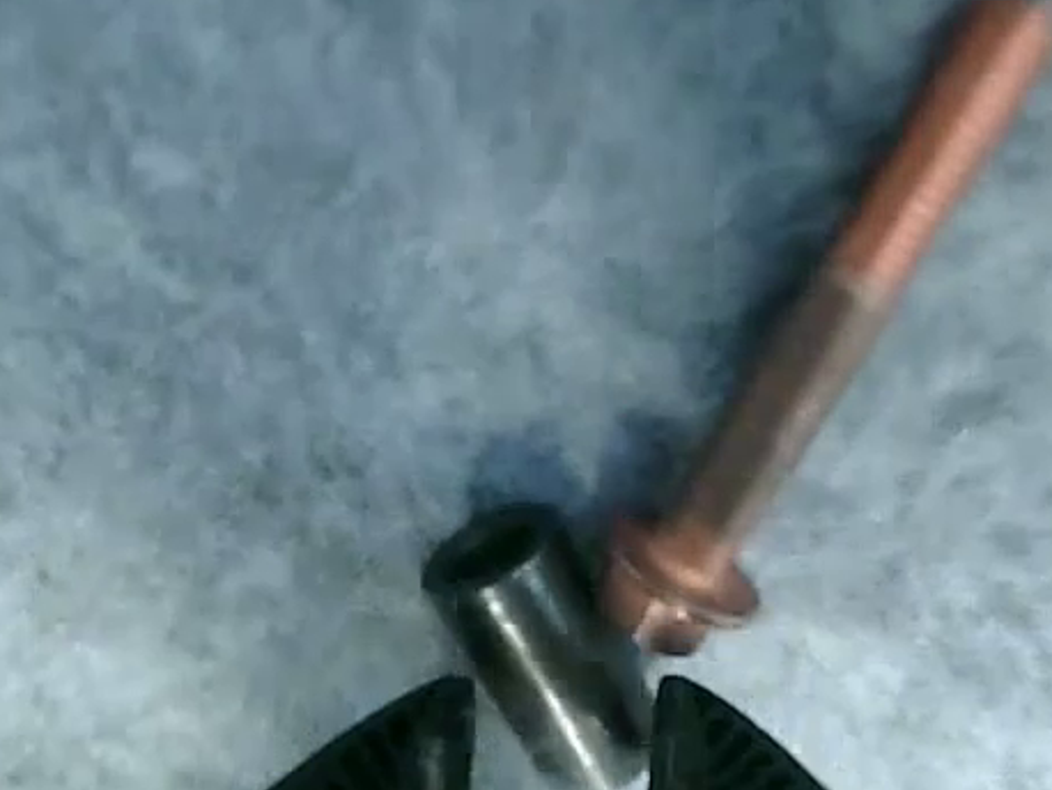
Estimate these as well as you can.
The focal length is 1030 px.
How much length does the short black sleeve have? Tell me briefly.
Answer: Somewhere around 38 mm.
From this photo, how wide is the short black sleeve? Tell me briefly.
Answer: 17 mm or so.
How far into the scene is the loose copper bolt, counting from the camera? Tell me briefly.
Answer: Approximately 111 mm.
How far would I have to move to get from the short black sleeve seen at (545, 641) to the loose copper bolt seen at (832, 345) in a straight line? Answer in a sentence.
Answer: I get 45 mm.
